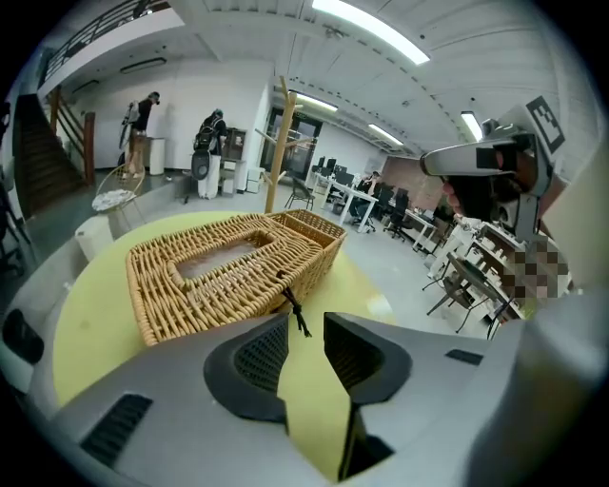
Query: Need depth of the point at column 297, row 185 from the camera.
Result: 232.2 cm.
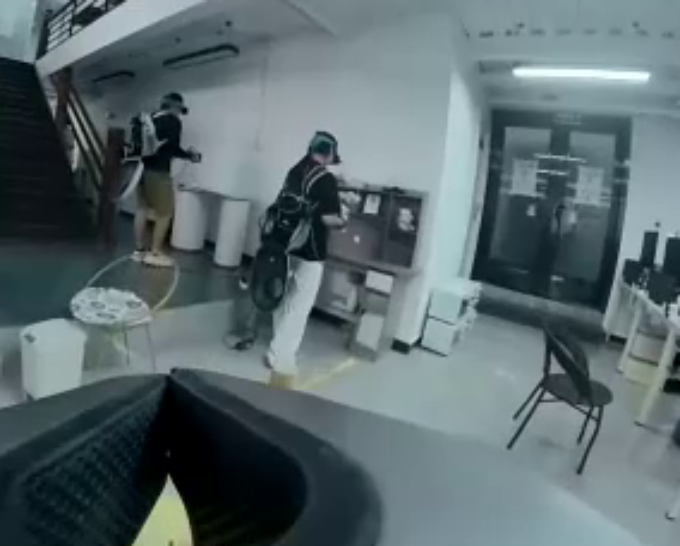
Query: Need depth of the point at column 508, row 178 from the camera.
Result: 495.1 cm.
